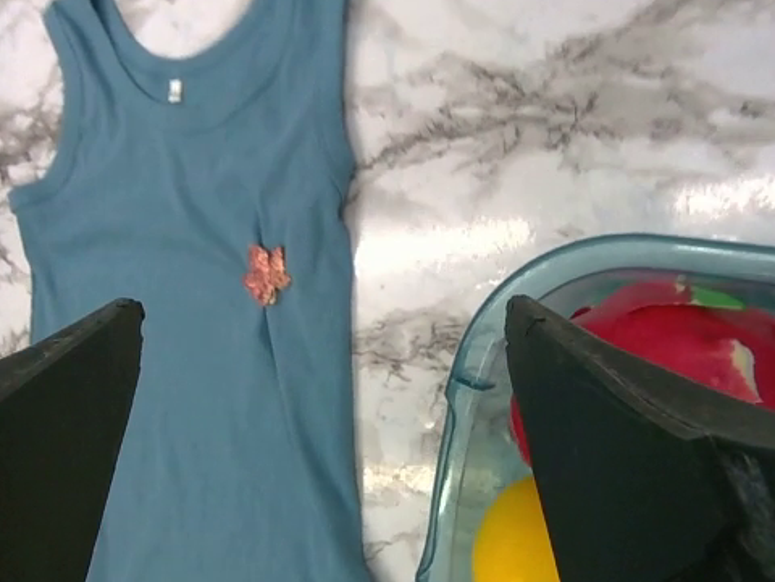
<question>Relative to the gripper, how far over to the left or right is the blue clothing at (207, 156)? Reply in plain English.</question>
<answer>9.3 cm to the left to line up with the blue clothing.</answer>
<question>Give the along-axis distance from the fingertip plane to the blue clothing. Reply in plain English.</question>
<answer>Approximately 25.6 cm.</answer>
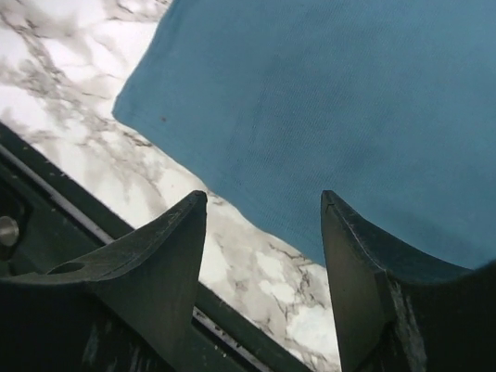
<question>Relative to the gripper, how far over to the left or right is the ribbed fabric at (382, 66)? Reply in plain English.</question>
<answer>7.0 cm to the right to line up with the ribbed fabric.</answer>
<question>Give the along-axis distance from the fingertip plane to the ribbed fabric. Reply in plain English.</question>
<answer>Approximately 9.9 cm.</answer>
